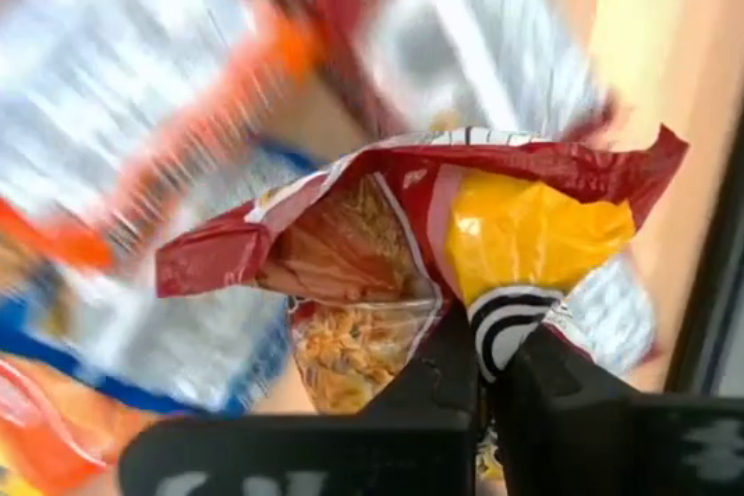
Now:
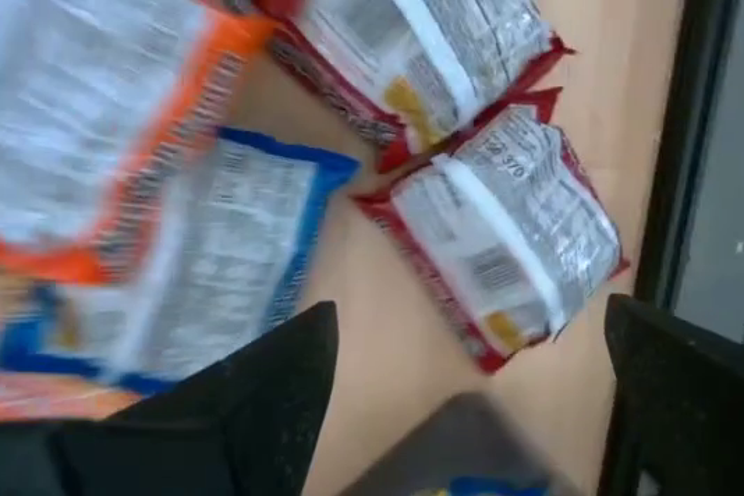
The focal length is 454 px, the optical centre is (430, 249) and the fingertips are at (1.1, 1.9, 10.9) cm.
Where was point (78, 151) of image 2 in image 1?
[111, 128]
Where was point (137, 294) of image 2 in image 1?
[131, 293]
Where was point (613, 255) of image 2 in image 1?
[647, 338]
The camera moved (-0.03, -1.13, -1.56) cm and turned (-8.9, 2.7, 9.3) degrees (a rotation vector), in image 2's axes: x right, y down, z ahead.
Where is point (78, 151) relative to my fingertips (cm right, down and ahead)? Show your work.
Same point in image 1: (111, 128)
Lens distortion: small
Without the rotation = (111, 128) rotated by (8.9, -2.7, -9.3) degrees = (39, 104)
Shift in y = 104 − 151 = -47 px
Pixels from centre = 104 − 249 = -145 px
Depth = (focal length × move down − pixels from centre × move ahead) ÷ shift = (454 × (-1.13) − (-145) × (-1.56)) ÷ (-47) = (-513.02 − 226.2) ÷ (-47) = -739.22 ÷ (-47) = 15.7 cm
Right of the camera = (x − centre x) × depth ÷ focal length = (78 − 430) × 15.7 ÷ 454 = -12.2 cm
Down from the camera = (y − centre y) × depth ÷ focal length = (151 − 249) × 15.7 ÷ 454 = -3.4 cm
From the fingertips = (right, down, depth) − fingertips = (-12.2, -3.4, 15.7) − (1.1, 1.9, 10.9) = (-13.3, -5.3, 4.8) cm
Between the fingers? no
